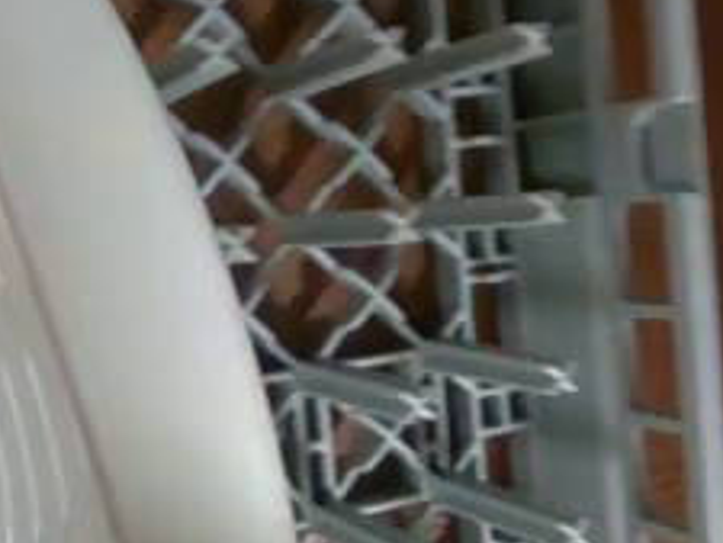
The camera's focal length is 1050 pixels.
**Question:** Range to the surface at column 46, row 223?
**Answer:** approximately 6.7cm

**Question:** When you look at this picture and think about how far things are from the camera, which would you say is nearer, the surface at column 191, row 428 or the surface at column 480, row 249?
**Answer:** the surface at column 191, row 428

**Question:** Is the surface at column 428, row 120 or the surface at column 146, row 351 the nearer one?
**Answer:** the surface at column 146, row 351

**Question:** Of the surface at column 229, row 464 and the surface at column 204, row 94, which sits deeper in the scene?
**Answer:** the surface at column 204, row 94

